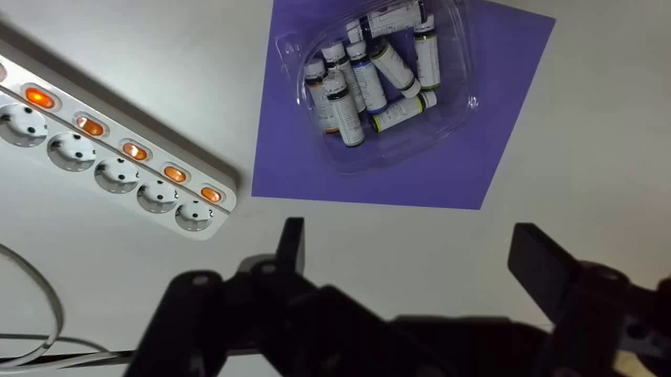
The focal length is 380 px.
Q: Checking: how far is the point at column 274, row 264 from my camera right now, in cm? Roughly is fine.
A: 12 centimeters.
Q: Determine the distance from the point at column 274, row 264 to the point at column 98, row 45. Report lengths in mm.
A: 345 millimeters.
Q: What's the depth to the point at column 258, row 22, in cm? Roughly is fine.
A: 37 centimeters.
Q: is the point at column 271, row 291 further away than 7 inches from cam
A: No.
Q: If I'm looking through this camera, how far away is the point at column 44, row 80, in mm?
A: 327 millimeters.
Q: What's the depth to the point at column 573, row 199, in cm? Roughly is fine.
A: 60 centimeters.
